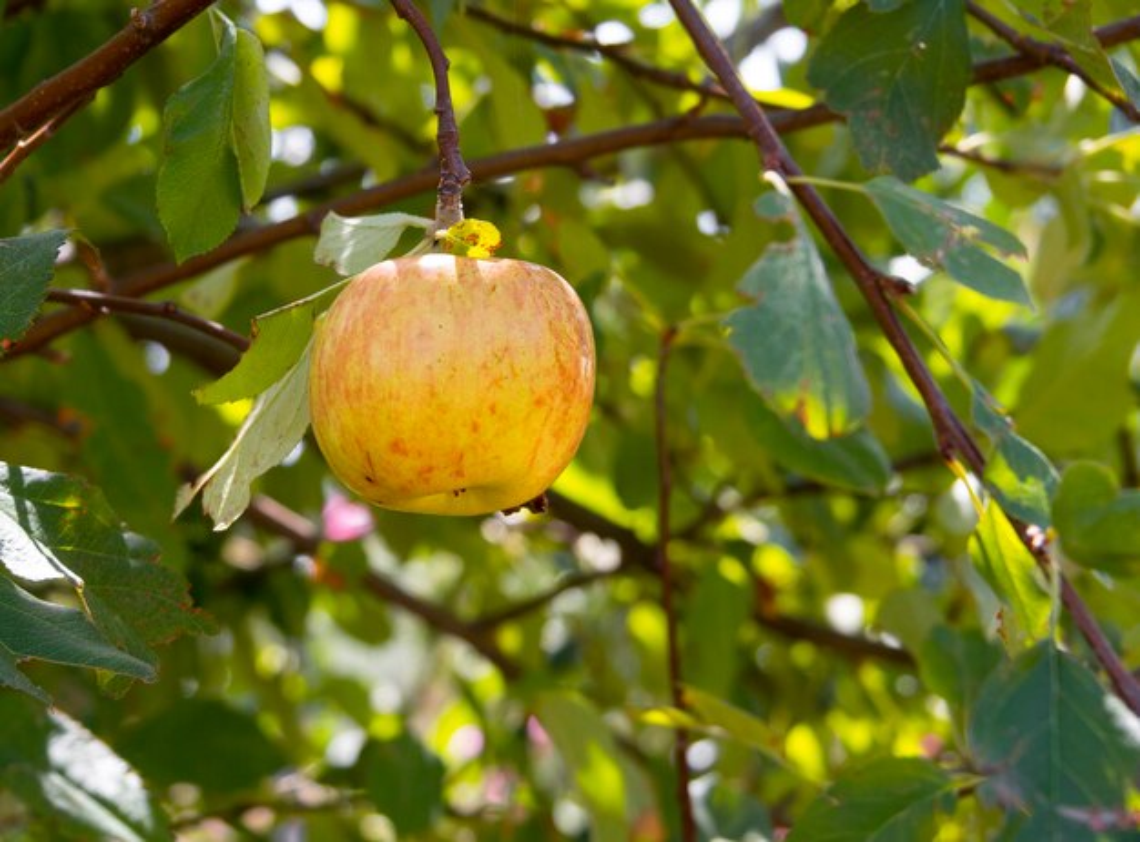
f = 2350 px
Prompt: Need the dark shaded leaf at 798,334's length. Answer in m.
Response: 0.066 meters

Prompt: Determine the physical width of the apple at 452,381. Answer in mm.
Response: 73 millimeters

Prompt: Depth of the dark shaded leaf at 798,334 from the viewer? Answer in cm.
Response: 62.7 centimeters

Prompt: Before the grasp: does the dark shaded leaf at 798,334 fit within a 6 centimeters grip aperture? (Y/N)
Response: Y

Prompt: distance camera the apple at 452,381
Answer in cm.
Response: 58.7 centimeters

